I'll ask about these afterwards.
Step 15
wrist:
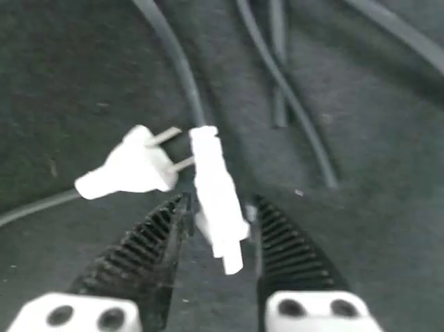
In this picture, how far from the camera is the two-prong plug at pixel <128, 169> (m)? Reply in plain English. Looking through the camera, the two-prong plug at pixel <128, 169> is about 0.115 m away.
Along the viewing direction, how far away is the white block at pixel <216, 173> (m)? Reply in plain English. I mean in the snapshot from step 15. The camera is separated from the white block at pixel <216, 173> by 0.112 m.
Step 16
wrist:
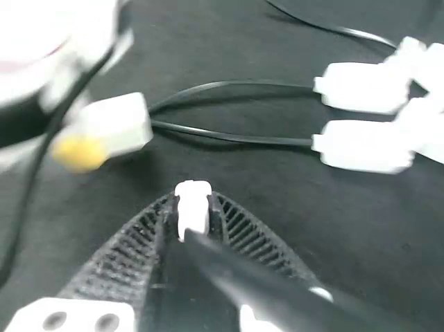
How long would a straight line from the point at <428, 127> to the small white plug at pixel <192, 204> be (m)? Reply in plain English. The estimated distance from the small white plug at pixel <192, 204> to the point at <428, 127> is 0.167 m.
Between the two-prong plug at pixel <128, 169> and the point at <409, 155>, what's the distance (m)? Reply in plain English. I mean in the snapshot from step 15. The two-prong plug at pixel <128, 169> and the point at <409, 155> are 0.106 m apart.
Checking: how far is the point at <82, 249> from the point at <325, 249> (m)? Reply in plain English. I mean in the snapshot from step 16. Straight-line distance, the point at <82, 249> to the point at <325, 249>: 0.151 m.
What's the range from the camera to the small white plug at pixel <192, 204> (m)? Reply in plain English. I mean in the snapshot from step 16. The camera's distance to the small white plug at pixel <192, 204> comes out to 0.128 m.
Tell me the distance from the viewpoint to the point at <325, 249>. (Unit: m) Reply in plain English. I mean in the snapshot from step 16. Seen from the camera, the point at <325, 249> lies at a depth of 0.196 m.
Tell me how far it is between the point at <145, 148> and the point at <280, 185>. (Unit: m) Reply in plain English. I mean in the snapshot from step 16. Measured point to point, the point at <145, 148> and the point at <280, 185> are 0.096 m apart.
